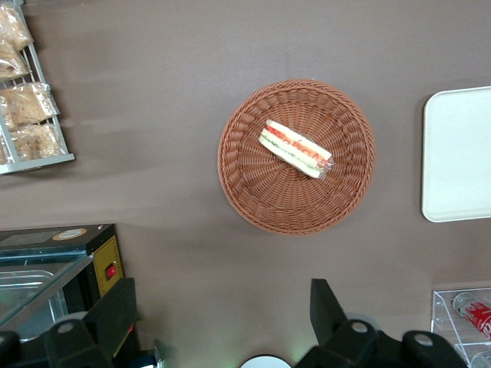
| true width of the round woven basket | 29 centimetres |
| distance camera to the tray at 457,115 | 58 centimetres |
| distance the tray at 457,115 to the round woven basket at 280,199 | 38 centimetres |
